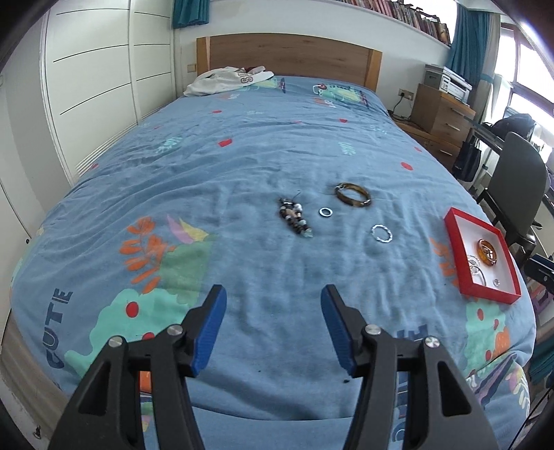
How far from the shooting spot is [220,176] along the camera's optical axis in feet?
1.368

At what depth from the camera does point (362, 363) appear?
63 millimetres

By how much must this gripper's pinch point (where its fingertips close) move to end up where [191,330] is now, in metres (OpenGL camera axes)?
(-0.034, -0.005, 0.054)

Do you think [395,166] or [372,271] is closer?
[372,271]

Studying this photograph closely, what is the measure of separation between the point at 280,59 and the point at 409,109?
4.291 ft

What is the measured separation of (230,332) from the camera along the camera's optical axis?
0.739 feet

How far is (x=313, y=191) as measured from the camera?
1.310ft

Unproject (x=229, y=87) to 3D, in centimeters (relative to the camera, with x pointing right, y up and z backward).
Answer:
(-29.5, 94.9, -112.6)

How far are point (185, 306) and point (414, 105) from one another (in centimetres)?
231.9

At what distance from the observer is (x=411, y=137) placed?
53.99 inches

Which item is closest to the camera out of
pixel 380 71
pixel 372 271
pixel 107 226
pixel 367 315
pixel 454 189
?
pixel 367 315

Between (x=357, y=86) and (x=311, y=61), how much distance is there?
0.442 meters

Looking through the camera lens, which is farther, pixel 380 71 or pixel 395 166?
pixel 380 71

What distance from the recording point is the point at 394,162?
0.551 m

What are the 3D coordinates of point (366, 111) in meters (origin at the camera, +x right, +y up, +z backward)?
(0.574, 0.757, -1.073)

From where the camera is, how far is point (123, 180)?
424 millimetres

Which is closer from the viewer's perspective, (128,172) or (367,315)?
(367,315)

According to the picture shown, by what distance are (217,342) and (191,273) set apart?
0.103 meters

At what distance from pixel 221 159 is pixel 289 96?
36.44 inches

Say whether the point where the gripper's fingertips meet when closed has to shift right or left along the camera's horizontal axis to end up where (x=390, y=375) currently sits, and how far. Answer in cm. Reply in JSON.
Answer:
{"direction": "right", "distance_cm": 3.8}

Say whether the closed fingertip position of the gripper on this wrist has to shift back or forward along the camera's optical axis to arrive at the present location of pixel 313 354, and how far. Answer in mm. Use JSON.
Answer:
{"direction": "forward", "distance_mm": 79}

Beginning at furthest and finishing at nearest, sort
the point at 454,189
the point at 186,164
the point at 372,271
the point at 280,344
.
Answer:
1. the point at 454,189
2. the point at 186,164
3. the point at 372,271
4. the point at 280,344

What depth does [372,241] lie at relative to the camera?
0.324 metres

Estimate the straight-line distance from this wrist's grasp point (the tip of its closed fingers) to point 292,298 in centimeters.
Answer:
14.1

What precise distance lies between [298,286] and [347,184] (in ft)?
0.842

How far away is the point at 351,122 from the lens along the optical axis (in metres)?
0.806

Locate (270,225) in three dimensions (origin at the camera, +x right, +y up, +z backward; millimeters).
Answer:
(-6, 13, -340)
